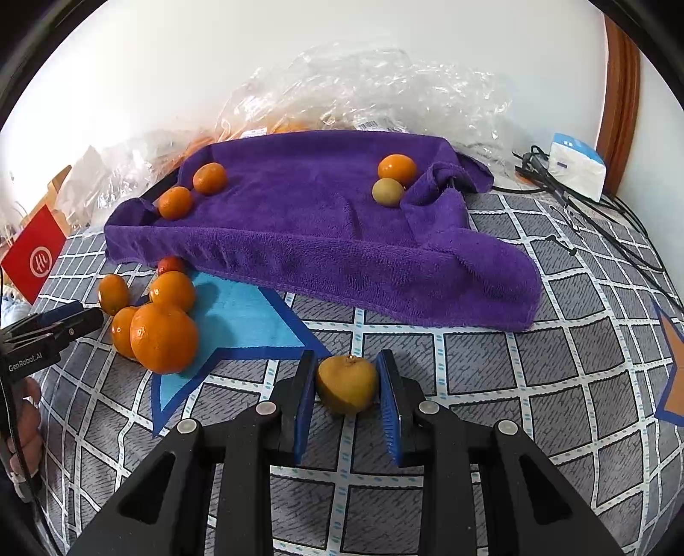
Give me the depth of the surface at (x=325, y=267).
0.134 metres

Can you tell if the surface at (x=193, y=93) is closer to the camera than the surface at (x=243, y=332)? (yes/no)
no

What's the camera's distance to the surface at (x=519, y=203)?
0.199 metres

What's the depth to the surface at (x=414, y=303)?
0.130 metres

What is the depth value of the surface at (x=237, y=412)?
0.110 metres

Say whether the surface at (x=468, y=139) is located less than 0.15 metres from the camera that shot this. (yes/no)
no

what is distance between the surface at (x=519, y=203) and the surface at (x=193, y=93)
0.574 metres

